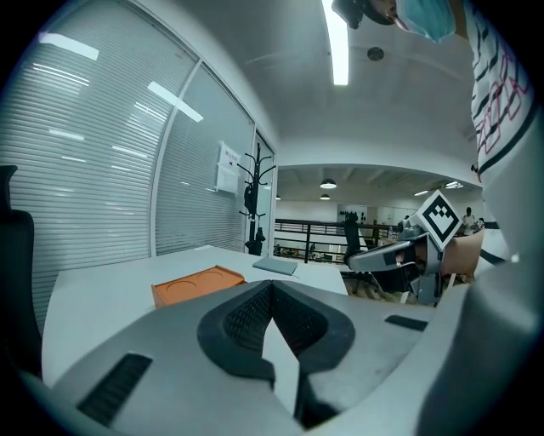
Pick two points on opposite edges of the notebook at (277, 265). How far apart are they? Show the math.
True size ≈ 21.8 cm
Opposite edges: (257, 261), (295, 269)
Apparent size = √((295 - 257)² + (269 - 261)²) = 39 px
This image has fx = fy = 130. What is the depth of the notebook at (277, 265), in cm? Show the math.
Distance = focal length · true size / apparent size = 130 · 21.8 / 39 = 72.7 cm
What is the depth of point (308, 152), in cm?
250.6
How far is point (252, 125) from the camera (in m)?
1.62
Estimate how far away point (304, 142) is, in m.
2.52
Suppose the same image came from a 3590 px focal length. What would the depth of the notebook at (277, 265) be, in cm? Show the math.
Distance = focal length · true size / apparent size = 3590 · 21.8 / 39 = 2006.7 cm
